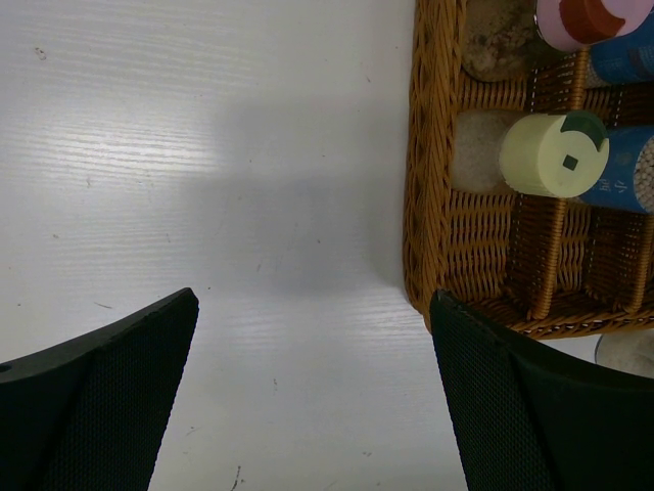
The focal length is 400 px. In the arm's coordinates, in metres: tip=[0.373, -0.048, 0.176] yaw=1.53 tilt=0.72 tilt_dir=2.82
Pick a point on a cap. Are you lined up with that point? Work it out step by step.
Cap: pixel (553, 153)
Where the gripper would land if it went straight down: (267, 229)
Error right in the picture ~ 0.141 m
Error up in the picture ~ 0.055 m
Picture right, in the arm's axes = (cos(yaw), sin(yaw)) = (cos(1.53), sin(1.53)) = (0.041, 0.999)
Picture up, in the arm's axes = (-sin(yaw), cos(yaw)) = (-0.999, 0.041)
Move = error right * picture right + error up * picture up = 0.141 * (0.041, 0.999) + 0.055 * (-0.999, 0.041) = (-0.049, 0.143) m
Target = tip + move = (0.373, -0.048) + (-0.049, 0.143) = (0.324, 0.095) m
Distance to move = sqrt((-0.049)**2 + 0.143**2) = 0.151 m
Lined up (within 0.02 m)? 0.151 >= 0.02, so no
